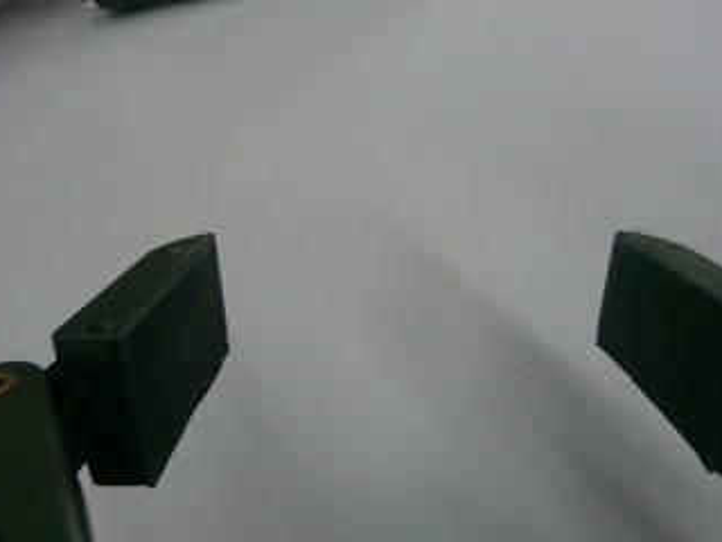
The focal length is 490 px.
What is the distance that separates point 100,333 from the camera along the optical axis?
0.071 meters

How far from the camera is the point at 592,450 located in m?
0.117

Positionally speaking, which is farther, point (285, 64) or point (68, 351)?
point (285, 64)

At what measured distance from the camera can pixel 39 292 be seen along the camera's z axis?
205 mm

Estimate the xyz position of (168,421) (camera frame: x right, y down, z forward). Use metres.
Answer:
(-0.031, 0.024, 0.081)

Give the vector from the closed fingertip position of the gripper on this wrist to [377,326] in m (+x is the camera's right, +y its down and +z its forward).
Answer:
(-0.008, 0.011, 0.039)

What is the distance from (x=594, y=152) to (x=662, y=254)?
3.31 inches

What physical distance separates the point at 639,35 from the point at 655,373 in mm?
145

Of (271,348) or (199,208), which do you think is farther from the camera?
(199,208)

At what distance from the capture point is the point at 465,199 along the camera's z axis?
0.163 m

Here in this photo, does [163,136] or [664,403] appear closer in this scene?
[664,403]

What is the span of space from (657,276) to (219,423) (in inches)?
4.99

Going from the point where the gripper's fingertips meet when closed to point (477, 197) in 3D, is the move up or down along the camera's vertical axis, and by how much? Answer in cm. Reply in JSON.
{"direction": "up", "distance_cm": 3.1}

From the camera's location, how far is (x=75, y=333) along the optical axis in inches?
2.71

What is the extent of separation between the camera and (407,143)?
0.181 metres

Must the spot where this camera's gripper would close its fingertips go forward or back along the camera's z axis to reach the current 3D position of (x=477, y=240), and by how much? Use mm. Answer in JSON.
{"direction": "forward", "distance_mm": 42}

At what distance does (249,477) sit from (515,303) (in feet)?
0.300

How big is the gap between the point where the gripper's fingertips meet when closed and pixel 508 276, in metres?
0.046

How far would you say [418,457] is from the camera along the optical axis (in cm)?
13.0

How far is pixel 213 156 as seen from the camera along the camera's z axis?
211 mm

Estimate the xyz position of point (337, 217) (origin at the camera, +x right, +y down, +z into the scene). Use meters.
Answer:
(-0.008, -0.019, 0.175)

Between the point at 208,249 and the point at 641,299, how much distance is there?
0.082m

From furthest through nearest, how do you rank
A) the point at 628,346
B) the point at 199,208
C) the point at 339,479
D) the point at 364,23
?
1. the point at 364,23
2. the point at 199,208
3. the point at 339,479
4. the point at 628,346

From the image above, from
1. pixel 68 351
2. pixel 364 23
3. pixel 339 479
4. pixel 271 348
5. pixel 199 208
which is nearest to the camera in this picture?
pixel 68 351

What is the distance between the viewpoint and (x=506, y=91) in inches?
7.03

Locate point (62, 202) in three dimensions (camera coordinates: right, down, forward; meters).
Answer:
(-0.137, -0.032, 0.229)

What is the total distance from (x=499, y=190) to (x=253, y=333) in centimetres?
9.4
